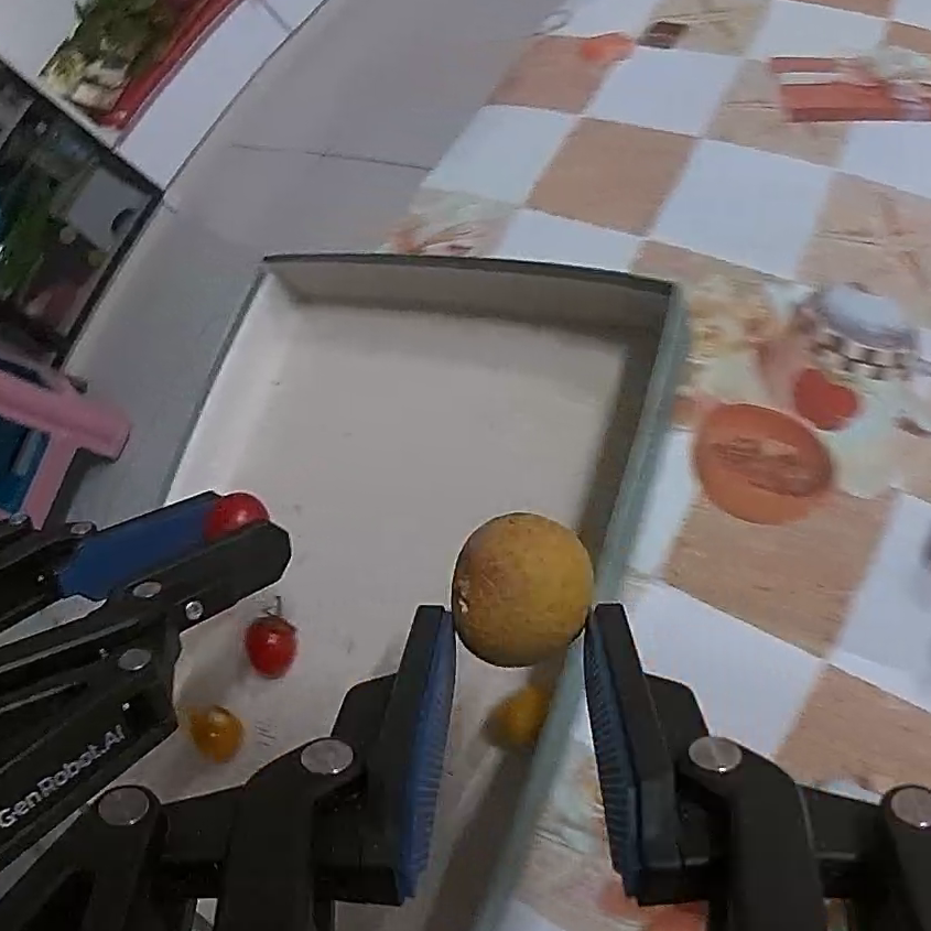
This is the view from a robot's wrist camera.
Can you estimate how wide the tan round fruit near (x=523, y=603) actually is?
2.3cm.
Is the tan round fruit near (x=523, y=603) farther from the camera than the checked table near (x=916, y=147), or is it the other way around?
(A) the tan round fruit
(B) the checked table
B
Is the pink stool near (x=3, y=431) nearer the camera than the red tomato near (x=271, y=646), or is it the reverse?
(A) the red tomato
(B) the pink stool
A
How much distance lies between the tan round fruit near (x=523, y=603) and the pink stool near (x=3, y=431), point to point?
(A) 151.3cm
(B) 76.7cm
A
